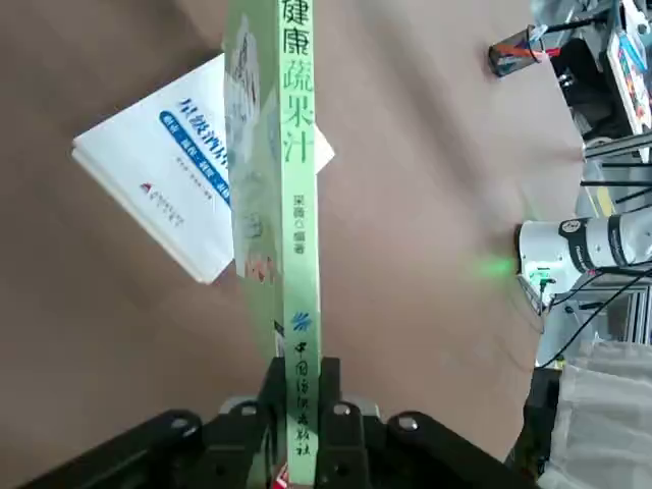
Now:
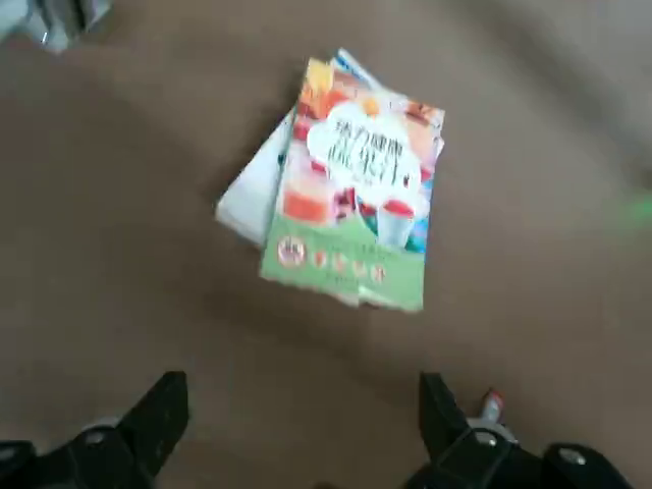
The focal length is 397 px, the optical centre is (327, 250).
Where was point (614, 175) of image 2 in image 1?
[471, 231]
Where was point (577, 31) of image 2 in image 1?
[464, 103]
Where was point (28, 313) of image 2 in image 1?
out of view
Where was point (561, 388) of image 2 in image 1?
[393, 409]
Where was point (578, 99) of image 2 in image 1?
[454, 158]
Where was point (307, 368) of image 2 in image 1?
[139, 348]
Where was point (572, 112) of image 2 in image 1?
[448, 168]
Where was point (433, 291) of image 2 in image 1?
hidden
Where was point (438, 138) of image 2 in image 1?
[328, 148]
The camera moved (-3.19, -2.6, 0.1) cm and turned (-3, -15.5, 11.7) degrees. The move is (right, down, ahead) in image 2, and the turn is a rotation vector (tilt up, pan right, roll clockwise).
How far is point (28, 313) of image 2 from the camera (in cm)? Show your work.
Match in image 1: out of view, so can't triangulate
Depth by eye ≈ 33.4 cm
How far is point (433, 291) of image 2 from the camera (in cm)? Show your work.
Match in image 1: hidden, so can't triangulate
Depth by eye ≈ 50.6 cm
